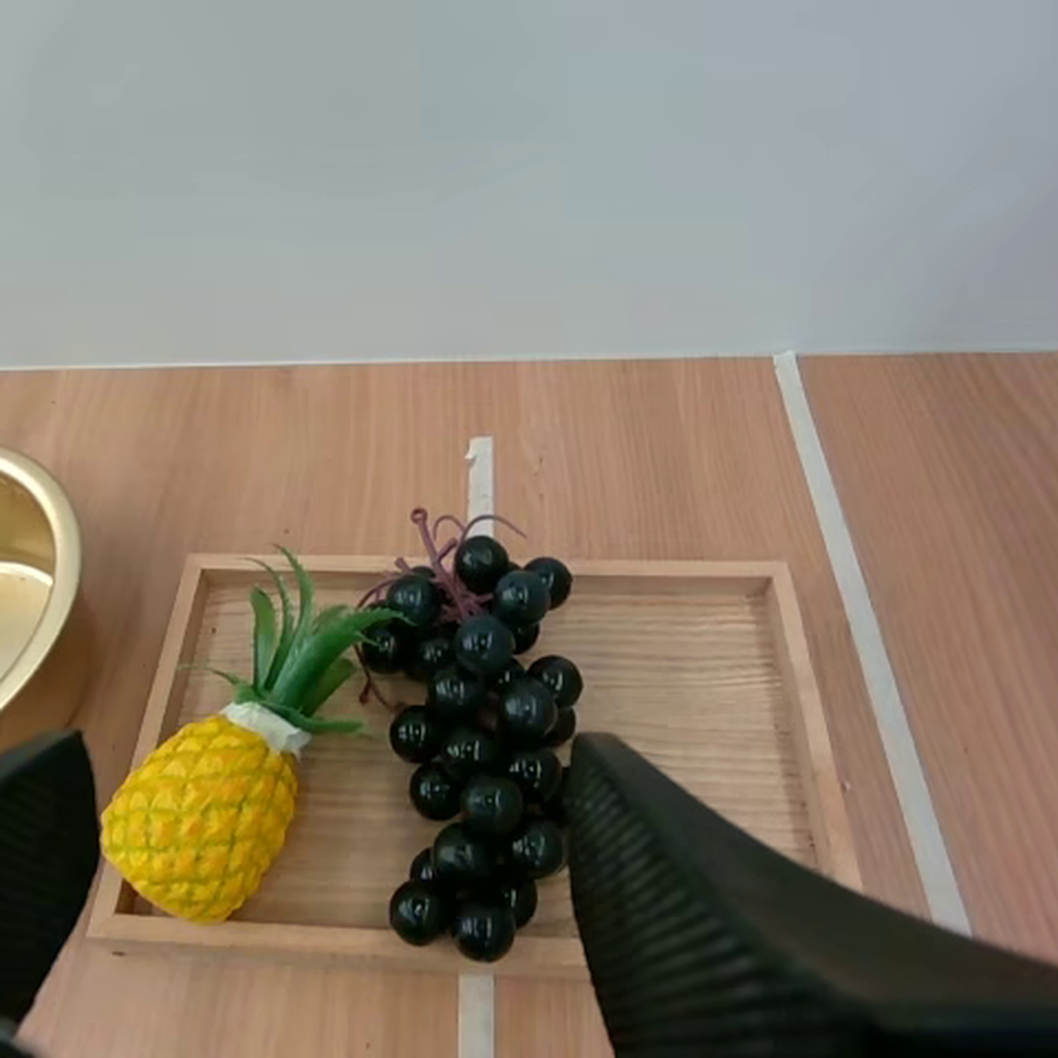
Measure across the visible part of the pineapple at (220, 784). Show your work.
True size ≈ 11.5 cm
Endpoints: (150, 898), (332, 606)
Size in pixels = √((332 − 150)² + (898 − 606)²) = 344 px
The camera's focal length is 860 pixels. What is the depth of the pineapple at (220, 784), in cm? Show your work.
Depth = focal length × true size / size in pixels = 860 × 11.5 / 344 = 28.8 cm
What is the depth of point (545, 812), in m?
0.29
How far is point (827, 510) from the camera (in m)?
0.40
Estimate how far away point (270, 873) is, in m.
0.31
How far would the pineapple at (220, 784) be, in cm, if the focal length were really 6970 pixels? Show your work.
Depth = focal length × true size / size in pixels = 6970 × 11.5 / 344 = 233.0 cm
